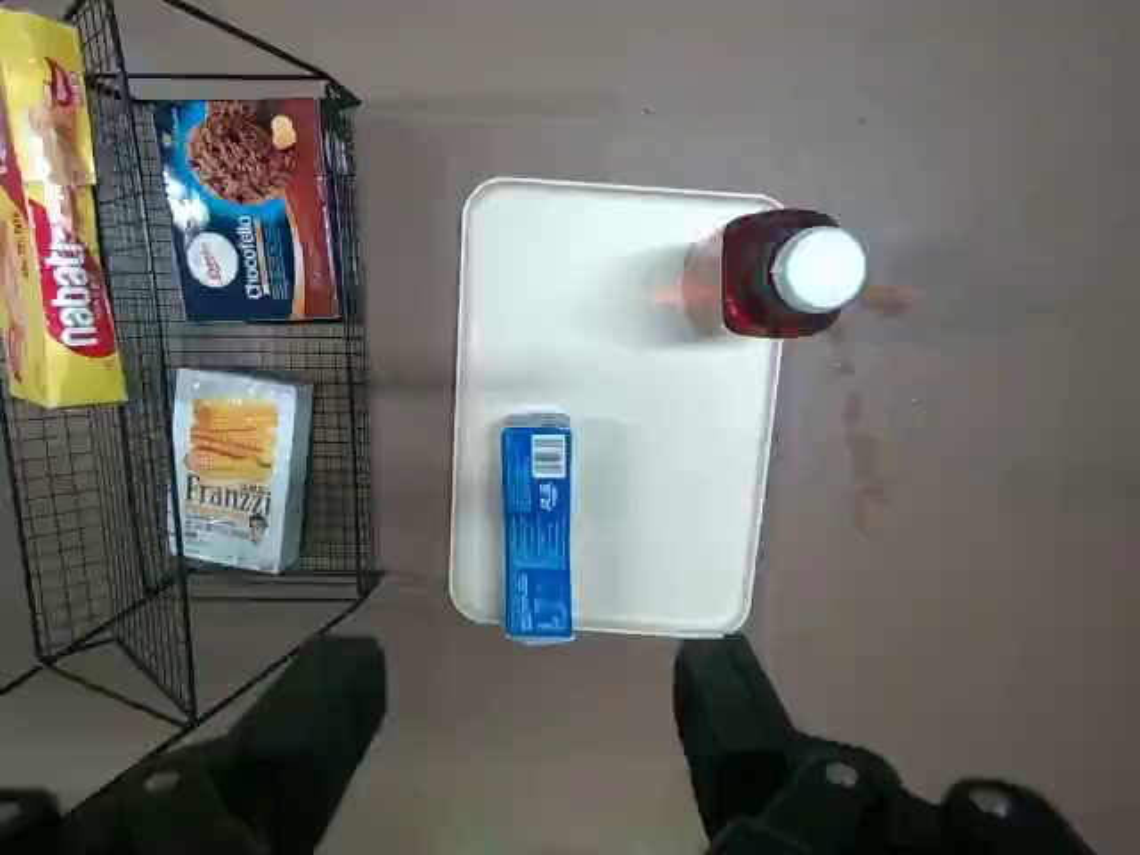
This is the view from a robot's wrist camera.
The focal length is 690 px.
**distance from camera to the white-and-orange packet seen at (244, 469)? (in cm)**
55.0 cm.

**distance from camera to the yellow-and-red packet seen at (57, 221)? (in cm)**
35.3 cm.

**distance from camera to the dark blue-and-brown box? (in cm)**
50.1 cm.

**distance from camera to the cream-white rectangular tray? (in cm)**
58.5 cm.

**Along its longest axis, how long is the white-and-orange packet seen at (244, 469)? (in cm)**
16.2 cm.

